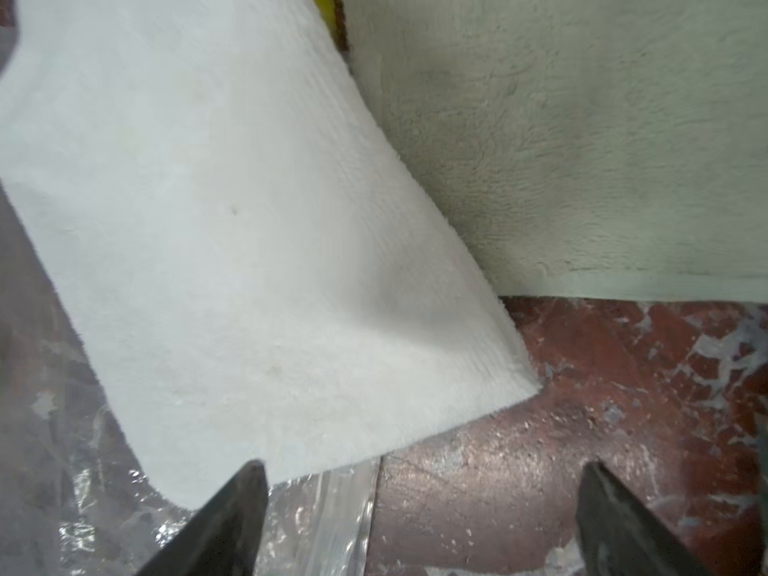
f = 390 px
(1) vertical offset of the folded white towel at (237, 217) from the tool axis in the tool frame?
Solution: up: 0.039m
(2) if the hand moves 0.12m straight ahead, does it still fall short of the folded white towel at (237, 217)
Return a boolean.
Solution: false
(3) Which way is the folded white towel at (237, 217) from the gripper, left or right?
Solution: left
